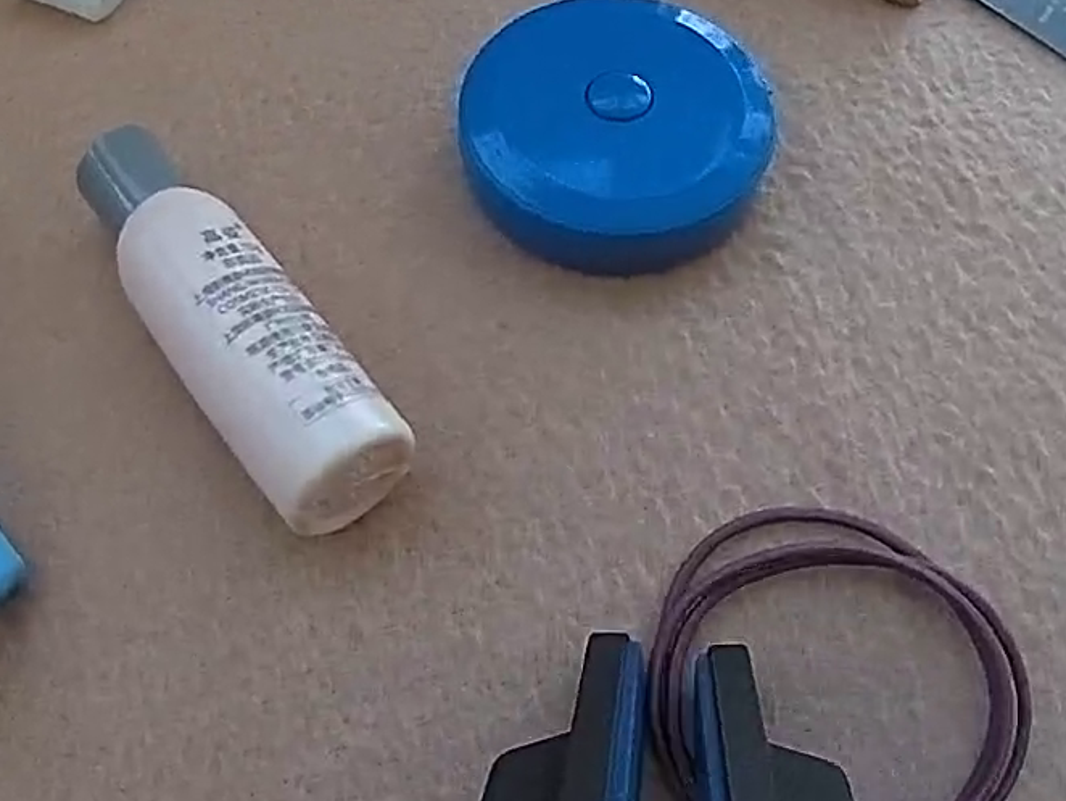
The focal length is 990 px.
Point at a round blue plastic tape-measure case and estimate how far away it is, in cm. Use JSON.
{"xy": [611, 124], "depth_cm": 14.5}
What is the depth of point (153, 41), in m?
0.16
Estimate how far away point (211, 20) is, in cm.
16.4
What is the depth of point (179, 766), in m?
0.12
